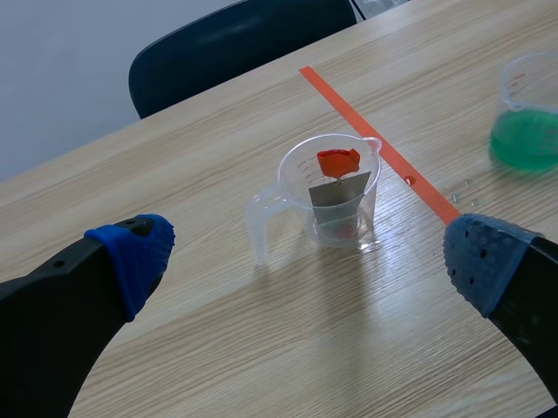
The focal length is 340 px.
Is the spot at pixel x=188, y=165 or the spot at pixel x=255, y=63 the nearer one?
The spot at pixel x=188, y=165.
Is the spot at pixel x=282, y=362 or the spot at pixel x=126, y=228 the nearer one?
The spot at pixel x=126, y=228.
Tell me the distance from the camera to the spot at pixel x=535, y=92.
33.9 centimetres.
